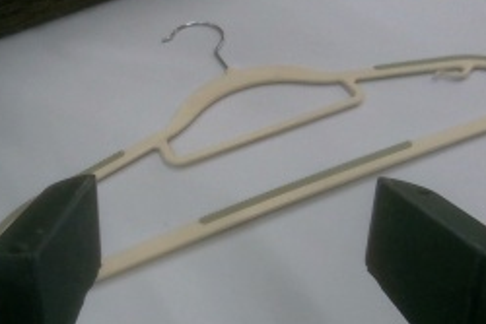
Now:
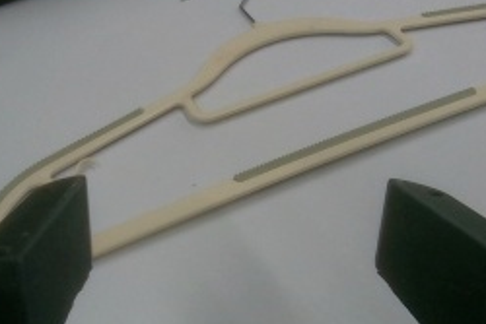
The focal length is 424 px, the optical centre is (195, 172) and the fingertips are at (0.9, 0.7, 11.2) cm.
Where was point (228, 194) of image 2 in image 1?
[198, 233]
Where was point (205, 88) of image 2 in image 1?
[179, 132]
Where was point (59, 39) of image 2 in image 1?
[50, 77]
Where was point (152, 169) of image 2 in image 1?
[130, 209]
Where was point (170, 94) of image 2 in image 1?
[148, 137]
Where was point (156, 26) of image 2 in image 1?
[138, 67]
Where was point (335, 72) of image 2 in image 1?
[294, 121]
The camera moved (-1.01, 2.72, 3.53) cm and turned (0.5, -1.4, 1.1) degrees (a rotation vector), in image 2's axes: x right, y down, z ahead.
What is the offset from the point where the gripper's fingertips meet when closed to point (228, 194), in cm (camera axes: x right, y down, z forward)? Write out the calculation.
Match in image 1: (198, 233)
Lens distortion: small
Without the rotation = (198, 233) rotated by (-0.5, 1.4, -1.1) degrees = (210, 237)
Disparity in y = 237 - 194 = 43 px
Pixels from centre = 237 - 172 = 65 px
Depth = (focal length * move down - pixels from centre * move ahead) / disparity = (424 * 2.72 - 65 * 3.53) / 43 = (1153.28 - 229.45) / 43 = 923.83 / 43 = 21.5 cm
Right of the camera = (x - centre x) * depth / focal length = (228 - 195) * 21.5 / 424 = 1.7 cm
Down from the camera = (y - centre y) * depth / focal length = (194 - 172) * 21.5 / 424 = 1.1 cm
Offset = (right, down, depth) - fingertips = (1.7, 1.1, 21.5) - (0.9, 0.7, 11.2) = (0.8, 0.4, 10.3) cm
Would the fingertips close on that exact spot? no
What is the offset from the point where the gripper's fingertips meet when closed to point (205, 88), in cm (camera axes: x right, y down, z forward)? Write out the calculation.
Match in image 1: (179, 132)
Lens distortion: small
Without the rotation = (179, 132) rotated by (-0.5, 1.4, -1.1) degrees = (189, 136)
Disparity in y = 136 - 88 = 48 px
Pixels from centre = 136 - 172 = -36 px
Depth = (focal length * move down - pixels from centre * move ahead) / disparity = (424 * 2.72 - (-36) * 3.53) / 48 = (1153.28 - (-127.08)) / 48 = 1280.36 / 48 = 26.7 cm
Right of the camera = (x - centre x) * depth / focal length = (205 - 195) * 26.7 / 424 = 0.6 cm
Down from the camera = (y - centre y) * depth / focal length = (88 - 172) * 26.7 / 424 = -5.3 cm
Offset = (right, down, depth) - fingertips = (0.6, -5.3, 26.7) - (0.9, 0.7, 11.2) = (-0.3, -6.0, 15.5) cm
Would the fingertips close on that exact spot? no
